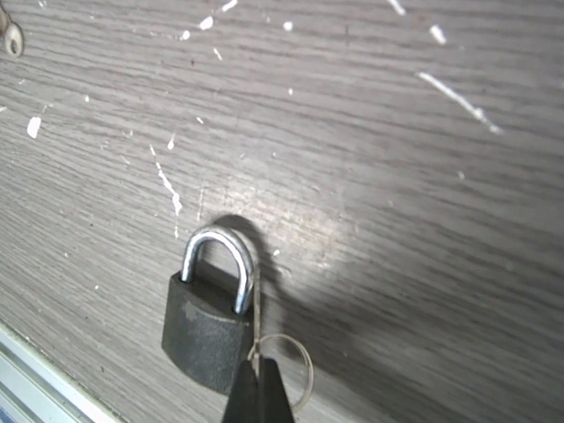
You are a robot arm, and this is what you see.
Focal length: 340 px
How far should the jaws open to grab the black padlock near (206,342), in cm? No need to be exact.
3 centimetres
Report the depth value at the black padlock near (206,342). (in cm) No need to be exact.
Approximately 11 centimetres.
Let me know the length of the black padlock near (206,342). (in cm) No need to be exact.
Roughly 5 centimetres at its longest.
